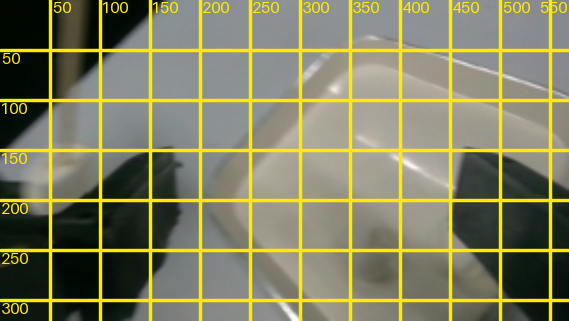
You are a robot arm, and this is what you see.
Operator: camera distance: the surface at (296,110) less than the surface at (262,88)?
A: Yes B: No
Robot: A
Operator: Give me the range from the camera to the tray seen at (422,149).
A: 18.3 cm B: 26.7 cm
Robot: A
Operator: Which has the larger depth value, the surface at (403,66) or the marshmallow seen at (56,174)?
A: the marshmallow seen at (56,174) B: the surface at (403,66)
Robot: B
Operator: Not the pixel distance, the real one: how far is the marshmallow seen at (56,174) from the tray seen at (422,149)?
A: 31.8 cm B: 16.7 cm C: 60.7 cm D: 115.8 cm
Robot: B
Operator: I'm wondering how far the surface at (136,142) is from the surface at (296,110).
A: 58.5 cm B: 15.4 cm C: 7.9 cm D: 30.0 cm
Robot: B
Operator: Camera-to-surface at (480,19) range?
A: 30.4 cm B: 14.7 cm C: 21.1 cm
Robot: C
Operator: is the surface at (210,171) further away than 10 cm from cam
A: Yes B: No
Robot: A
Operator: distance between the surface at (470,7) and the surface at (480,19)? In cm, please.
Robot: 1.4 cm
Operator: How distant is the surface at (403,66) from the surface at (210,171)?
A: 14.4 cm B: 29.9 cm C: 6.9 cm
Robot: A
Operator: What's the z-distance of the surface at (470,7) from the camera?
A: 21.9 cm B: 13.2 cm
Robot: A
